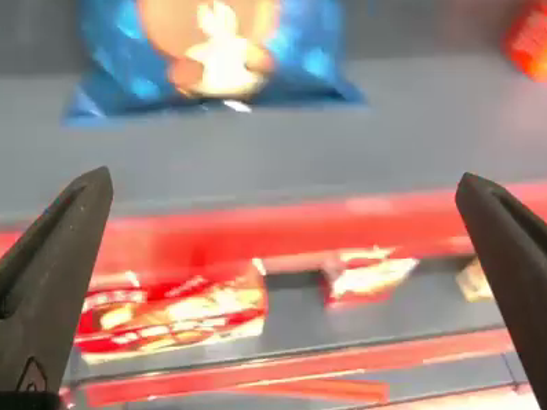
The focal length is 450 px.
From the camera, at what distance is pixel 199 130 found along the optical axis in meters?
0.305

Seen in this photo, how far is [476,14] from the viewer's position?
1.337ft

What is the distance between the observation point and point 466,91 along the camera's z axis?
1.159 feet

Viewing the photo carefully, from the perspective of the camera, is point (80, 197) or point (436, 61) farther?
point (436, 61)

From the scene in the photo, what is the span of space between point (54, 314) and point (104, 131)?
23.4 centimetres

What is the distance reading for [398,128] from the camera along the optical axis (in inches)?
12.77

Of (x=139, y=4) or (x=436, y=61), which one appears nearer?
(x=139, y=4)

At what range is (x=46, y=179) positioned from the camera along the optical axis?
0.895ft

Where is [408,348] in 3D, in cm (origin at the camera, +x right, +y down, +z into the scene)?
(18.4, 19.7, 62.7)

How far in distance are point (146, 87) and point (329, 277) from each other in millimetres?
364

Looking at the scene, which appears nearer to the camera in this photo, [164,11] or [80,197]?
[80,197]

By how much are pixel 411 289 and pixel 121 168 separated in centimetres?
49.7

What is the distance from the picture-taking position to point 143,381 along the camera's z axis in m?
0.564

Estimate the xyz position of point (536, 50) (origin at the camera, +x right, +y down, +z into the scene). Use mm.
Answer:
(203, -120, 353)

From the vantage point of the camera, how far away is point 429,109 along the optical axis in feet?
1.110

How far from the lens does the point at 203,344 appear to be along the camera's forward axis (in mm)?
574

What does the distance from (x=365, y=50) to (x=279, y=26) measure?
0.089 metres
